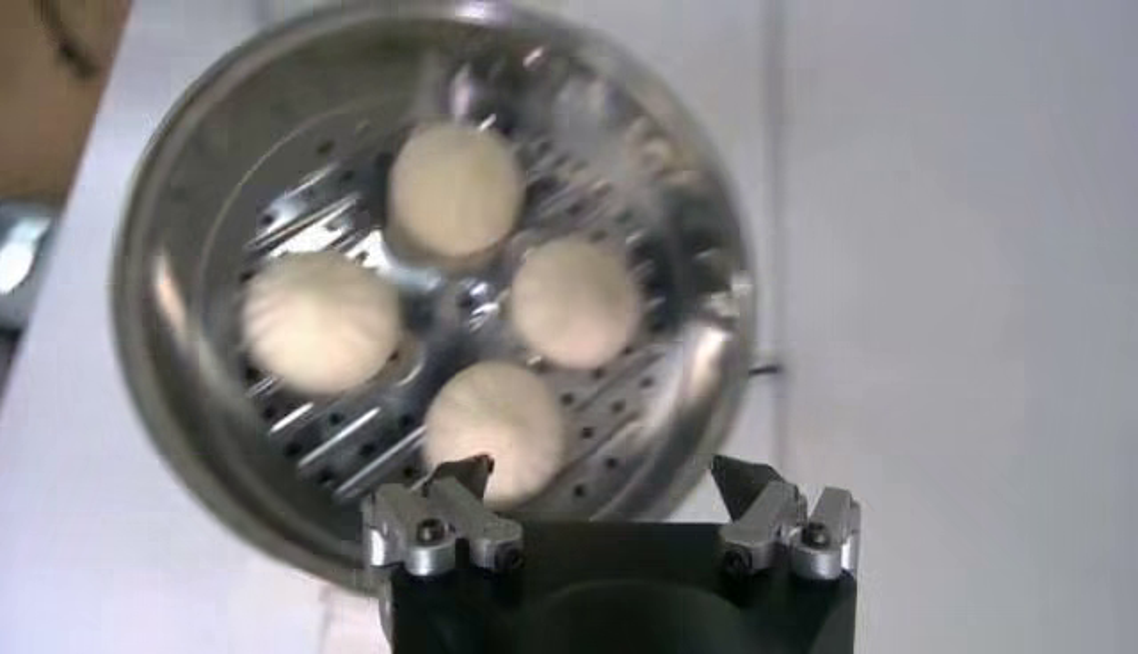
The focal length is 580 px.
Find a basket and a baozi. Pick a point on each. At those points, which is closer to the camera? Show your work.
Basket: at (162, 303), depth ≈ 26.4 cm
Baozi: at (577, 303), depth ≈ 32.3 cm
Compare the depths: 26.4 < 32.3
Closer to the camera: basket
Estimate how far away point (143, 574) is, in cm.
39.5
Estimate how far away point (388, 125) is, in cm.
36.0
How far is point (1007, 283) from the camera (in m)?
0.642
